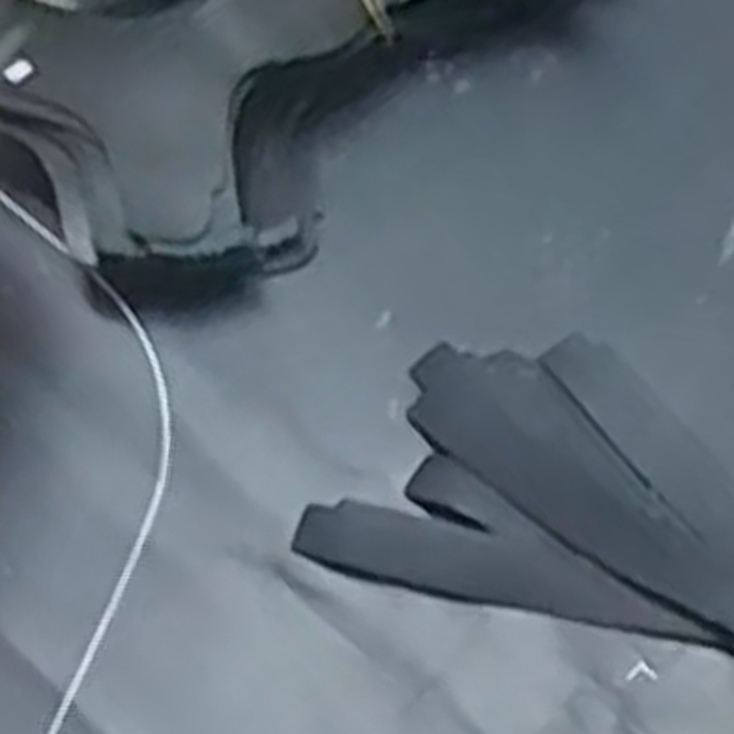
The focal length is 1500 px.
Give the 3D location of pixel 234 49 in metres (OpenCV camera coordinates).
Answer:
(-0.039, -0.096, 0.483)

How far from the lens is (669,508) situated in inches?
15.90

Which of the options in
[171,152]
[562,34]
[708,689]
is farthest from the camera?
[562,34]

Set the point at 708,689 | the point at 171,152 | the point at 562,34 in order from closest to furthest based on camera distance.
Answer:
1. the point at 708,689
2. the point at 171,152
3. the point at 562,34

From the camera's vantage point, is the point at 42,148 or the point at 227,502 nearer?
the point at 227,502

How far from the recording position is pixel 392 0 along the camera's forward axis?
0.500m

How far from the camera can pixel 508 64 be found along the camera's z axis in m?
0.513

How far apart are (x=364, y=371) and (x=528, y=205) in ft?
0.266

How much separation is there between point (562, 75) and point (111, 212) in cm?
15.7

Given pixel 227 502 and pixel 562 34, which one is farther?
pixel 562 34

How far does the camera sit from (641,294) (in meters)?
0.456

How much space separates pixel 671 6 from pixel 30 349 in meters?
0.241

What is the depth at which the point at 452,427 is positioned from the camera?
1.414ft

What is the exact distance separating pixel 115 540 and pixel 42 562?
0.068 ft

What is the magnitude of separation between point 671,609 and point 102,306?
0.648 feet

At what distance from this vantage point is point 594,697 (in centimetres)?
38.8

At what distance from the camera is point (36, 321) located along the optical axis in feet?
1.542

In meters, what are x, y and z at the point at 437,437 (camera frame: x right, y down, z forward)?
(0.020, 0.020, 0.431)

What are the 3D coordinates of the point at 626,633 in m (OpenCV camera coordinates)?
(0.070, 0.071, 0.395)

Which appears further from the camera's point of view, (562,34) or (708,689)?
(562,34)

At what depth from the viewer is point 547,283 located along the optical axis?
1.514 feet

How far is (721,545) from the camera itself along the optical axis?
396mm

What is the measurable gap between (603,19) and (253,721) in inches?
10.60
